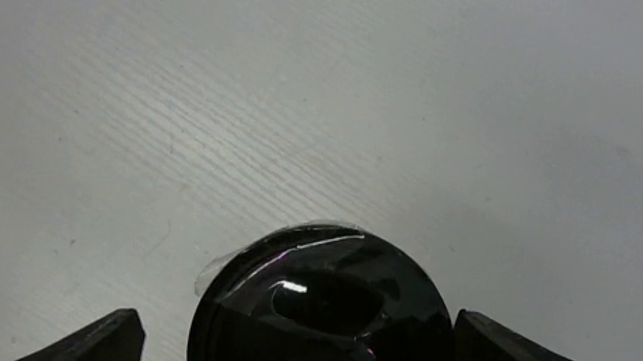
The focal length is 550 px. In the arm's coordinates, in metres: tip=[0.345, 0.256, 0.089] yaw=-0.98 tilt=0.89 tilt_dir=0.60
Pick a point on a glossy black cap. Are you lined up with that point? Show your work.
Glossy black cap: at (320, 356)
Spot straight below the gripper: (293, 321)
Gap right in the image ≈ 0.007 m
Gap up in the image ≈ -0.004 m
Image right, in the arm's axes = (cos(yaw), sin(yaw)) = (cos(-0.98), sin(-0.98)) = (0.557, -0.830)
Image up, in the arm's axes = (-sin(yaw), cos(yaw)) = (0.830, 0.557)
Move = gap right × image right + gap up × image up = 0.007 × (0.557, -0.830) + (-0.004) × (0.830, 0.557) = (0.001, -0.008) m
Goal = tip + move = (0.345, 0.256) + (0.001, -0.008) = (0.346, 0.248) m
Distance to move = √(0.001² + (-0.008)²) = 0.008 m
Lined up (within 0.02 m)? 0.008 < 0.02, so yes
